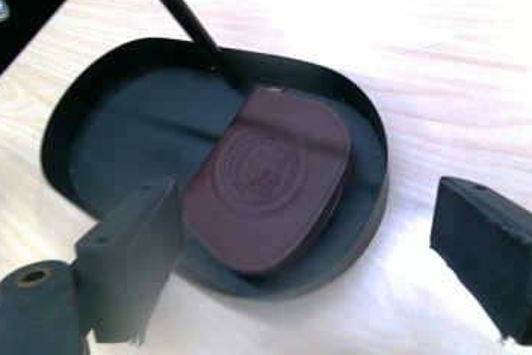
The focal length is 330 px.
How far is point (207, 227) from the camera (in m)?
0.189
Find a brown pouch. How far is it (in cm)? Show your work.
Pixel: (263, 192)
Edges: (219, 259), (324, 105)
Size in the image = √((324 - 219)² + (259 - 105)²) = 186 px
Physical size ≈ 10.6 cm
Depth = focal length × physical size / size in the image = 330 × 10.6 / 186 = 18.8 cm
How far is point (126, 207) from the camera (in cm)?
8.0
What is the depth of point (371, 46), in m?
0.241
